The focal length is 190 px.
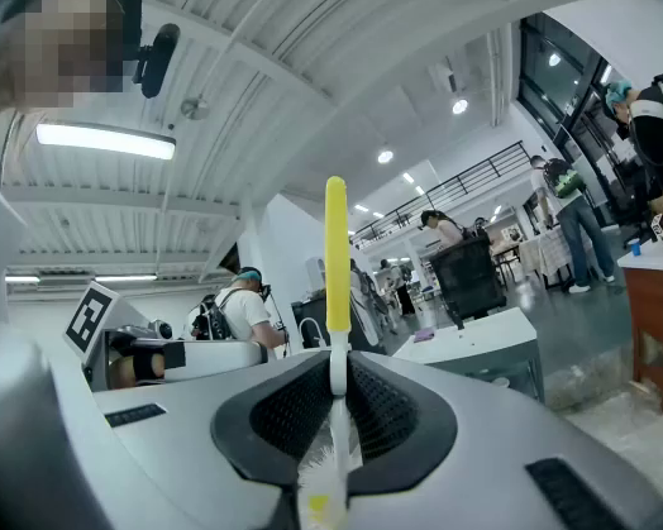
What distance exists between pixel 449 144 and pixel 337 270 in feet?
25.136

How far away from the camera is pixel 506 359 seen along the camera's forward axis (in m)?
0.557

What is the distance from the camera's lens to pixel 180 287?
3984 millimetres

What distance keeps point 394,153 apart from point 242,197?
552.9cm

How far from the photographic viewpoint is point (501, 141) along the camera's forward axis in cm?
407.1

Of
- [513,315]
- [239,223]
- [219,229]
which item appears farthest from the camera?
[219,229]

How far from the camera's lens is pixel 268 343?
1.092 metres

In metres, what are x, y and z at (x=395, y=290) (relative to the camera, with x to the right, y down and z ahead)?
(1.476, 0.597, 4.267)

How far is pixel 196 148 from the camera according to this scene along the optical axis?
149.2 cm

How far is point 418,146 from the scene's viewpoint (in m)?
5.409

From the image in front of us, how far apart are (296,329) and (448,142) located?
23.292 feet

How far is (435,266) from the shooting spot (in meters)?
1.401

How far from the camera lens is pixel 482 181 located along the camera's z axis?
15.261 feet

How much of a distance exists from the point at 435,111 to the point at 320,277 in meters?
5.836

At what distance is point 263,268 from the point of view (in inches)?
81.60

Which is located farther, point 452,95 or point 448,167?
point 448,167

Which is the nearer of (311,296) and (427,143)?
(311,296)

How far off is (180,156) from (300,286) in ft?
8.351

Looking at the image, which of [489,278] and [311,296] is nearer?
[489,278]

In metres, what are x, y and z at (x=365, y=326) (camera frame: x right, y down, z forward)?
(0.385, 0.728, 2.159)

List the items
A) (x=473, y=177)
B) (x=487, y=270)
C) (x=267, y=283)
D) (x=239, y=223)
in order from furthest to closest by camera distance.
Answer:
(x=473, y=177)
(x=239, y=223)
(x=267, y=283)
(x=487, y=270)

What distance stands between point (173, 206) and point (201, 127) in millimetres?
1095

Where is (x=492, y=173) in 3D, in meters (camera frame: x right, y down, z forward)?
(4.932, -2.787, 4.367)
